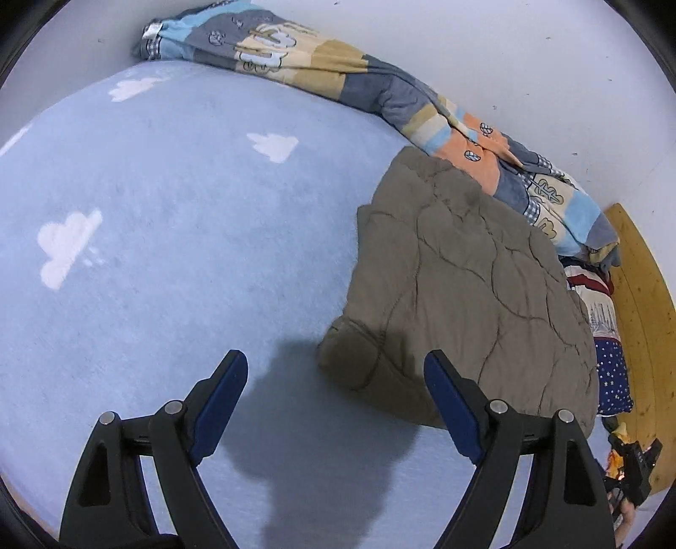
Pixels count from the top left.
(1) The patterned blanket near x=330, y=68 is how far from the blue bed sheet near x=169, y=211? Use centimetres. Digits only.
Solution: 47.8
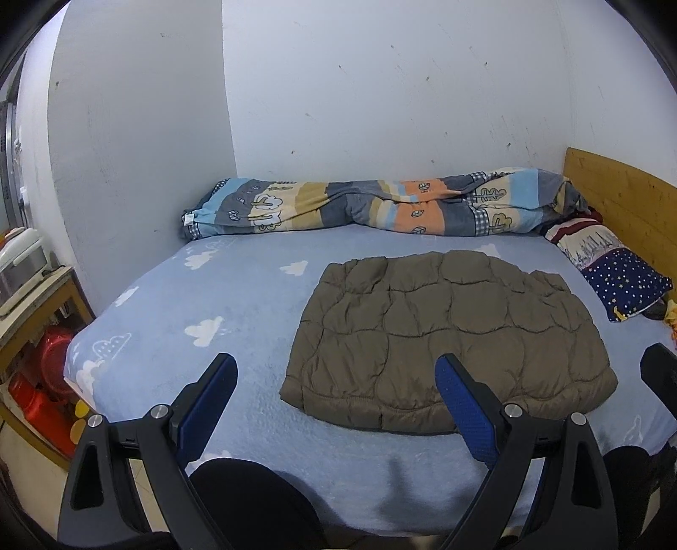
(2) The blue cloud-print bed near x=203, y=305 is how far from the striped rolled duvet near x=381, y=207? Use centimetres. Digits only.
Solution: 63.8
